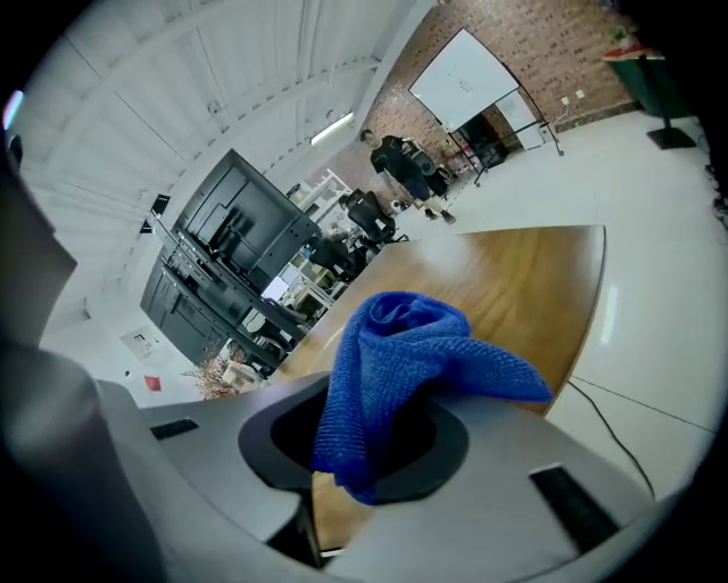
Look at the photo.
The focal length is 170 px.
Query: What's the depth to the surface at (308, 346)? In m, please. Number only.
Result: 0.52
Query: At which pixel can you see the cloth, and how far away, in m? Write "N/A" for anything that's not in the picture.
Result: (399, 366), 0.07 metres
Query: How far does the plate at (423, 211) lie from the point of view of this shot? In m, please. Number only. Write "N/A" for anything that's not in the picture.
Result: N/A
